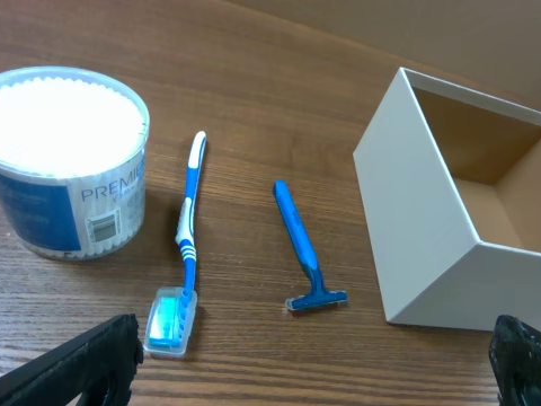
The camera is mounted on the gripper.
If you ran np.flipud on the photo, which side would the box located at (511, 235) appear on, right or left? -> Right.
If this image were displayed mirrored, would the white-lidded round jar show up on the left or right half? -> Right.
